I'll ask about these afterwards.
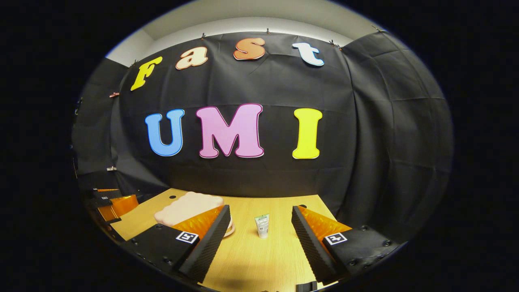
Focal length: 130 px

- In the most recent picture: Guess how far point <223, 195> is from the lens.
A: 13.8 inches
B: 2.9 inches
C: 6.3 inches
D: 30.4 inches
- D
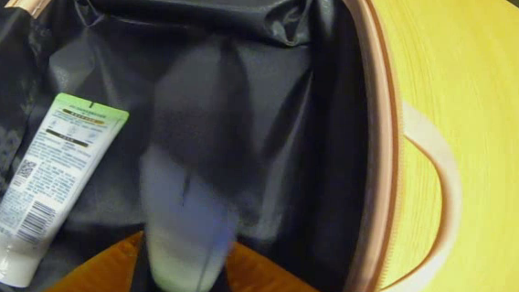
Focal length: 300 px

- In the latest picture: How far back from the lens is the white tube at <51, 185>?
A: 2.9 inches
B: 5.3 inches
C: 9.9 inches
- B
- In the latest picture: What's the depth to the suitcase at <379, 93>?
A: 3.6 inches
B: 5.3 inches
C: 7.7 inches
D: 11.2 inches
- B
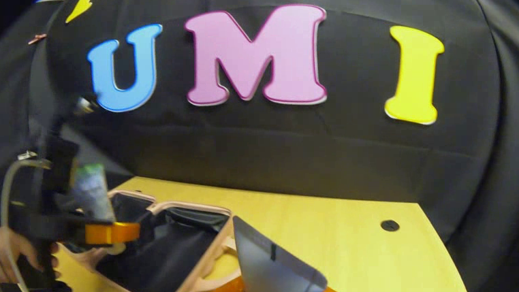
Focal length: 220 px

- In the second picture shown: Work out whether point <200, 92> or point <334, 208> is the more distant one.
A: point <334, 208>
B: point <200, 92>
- B
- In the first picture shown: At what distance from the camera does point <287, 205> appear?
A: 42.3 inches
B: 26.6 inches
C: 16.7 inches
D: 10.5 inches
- B
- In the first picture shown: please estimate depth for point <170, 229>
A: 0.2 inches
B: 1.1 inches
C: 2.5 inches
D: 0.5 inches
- C
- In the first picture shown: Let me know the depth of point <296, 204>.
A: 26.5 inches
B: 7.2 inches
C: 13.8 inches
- A
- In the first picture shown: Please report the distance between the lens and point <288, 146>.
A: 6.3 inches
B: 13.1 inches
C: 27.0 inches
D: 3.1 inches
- C
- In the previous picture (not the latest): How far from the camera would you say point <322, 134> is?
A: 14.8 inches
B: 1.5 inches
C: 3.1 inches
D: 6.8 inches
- D
